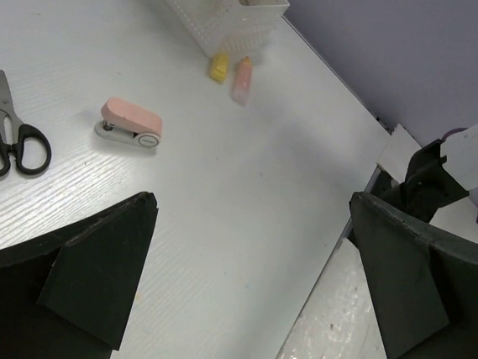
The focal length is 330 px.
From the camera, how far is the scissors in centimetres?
Roughly 29.3 centimeters.
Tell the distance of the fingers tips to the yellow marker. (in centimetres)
38.0 centimeters away.
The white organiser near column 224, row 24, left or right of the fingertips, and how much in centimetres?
Maybe 4.9 centimeters to the left.
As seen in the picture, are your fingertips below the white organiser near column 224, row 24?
Yes.
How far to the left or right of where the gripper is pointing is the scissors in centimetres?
That's 21.2 centimeters to the left.
